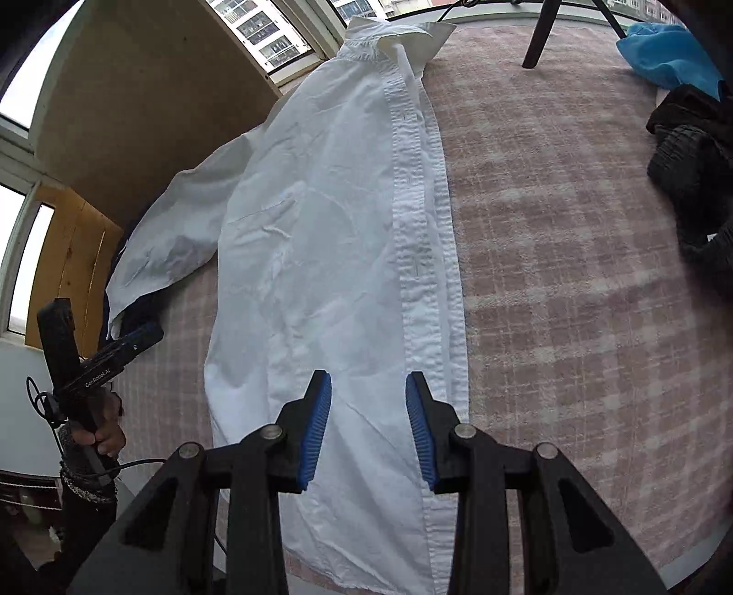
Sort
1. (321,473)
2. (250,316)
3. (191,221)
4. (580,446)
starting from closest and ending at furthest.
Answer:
(580,446), (321,473), (250,316), (191,221)

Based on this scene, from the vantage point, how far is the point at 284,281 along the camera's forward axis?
0.703ft

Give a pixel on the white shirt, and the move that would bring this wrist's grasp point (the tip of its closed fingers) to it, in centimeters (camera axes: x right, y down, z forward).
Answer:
[320,238], offset (-3.6, -8.7, 8.0)

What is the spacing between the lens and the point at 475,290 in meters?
0.155

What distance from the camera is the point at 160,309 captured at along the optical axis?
1.029 ft

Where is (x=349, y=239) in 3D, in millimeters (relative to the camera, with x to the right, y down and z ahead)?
(-12, -47, 198)

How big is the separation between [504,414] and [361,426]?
0.085 m

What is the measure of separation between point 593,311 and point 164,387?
418mm

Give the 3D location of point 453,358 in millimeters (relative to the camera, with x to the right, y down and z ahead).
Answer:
(49, 29, 151)

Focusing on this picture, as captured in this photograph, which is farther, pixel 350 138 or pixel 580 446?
pixel 350 138

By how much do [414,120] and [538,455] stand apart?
0.243 meters

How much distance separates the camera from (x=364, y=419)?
16.4cm

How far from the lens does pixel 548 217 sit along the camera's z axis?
14.3cm

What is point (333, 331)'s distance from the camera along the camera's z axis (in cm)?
18.6

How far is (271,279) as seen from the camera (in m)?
0.221

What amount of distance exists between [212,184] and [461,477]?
36.6 cm

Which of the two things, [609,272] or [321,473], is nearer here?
[609,272]

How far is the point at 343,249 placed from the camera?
7.78 inches

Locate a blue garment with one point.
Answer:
(664, 55)
